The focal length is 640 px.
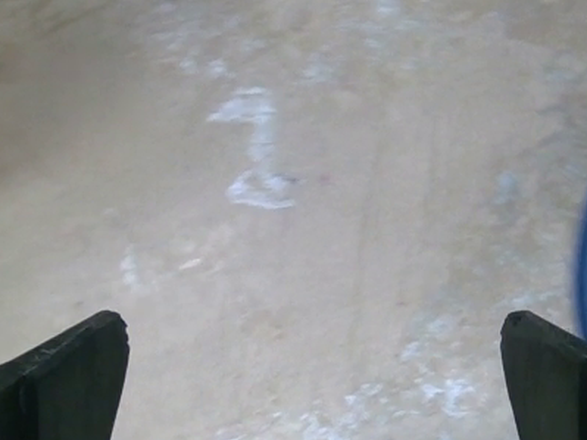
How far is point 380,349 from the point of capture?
305 mm

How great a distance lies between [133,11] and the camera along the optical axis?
1.040ft

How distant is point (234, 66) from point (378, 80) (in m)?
0.069

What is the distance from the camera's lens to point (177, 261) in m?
0.324

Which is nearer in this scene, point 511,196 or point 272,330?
point 511,196

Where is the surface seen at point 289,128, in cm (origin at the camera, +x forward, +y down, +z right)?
(30.5, -4.3, -0.2)

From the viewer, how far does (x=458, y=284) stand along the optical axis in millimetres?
294

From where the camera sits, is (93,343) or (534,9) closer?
(93,343)

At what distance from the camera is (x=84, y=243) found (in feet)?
1.096

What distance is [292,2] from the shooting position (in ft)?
0.984

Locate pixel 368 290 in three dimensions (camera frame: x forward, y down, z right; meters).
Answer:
(0.304, 0.034, 0.036)

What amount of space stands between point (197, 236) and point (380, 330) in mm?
101

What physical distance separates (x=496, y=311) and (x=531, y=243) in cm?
3.5

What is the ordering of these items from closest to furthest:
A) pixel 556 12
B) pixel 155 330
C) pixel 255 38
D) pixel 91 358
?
pixel 91 358 < pixel 556 12 < pixel 255 38 < pixel 155 330

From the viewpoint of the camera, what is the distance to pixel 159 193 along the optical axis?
1.058ft

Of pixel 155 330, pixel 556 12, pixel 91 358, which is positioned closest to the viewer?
pixel 91 358

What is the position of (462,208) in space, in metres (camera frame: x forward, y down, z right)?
(0.291, -0.005, 0.078)

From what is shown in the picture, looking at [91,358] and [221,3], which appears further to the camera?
[221,3]

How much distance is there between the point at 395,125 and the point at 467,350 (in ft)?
0.363

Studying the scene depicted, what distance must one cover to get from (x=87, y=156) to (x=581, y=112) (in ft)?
0.775

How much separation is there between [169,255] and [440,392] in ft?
0.490

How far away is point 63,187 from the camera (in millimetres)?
334

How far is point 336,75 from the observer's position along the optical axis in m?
0.298
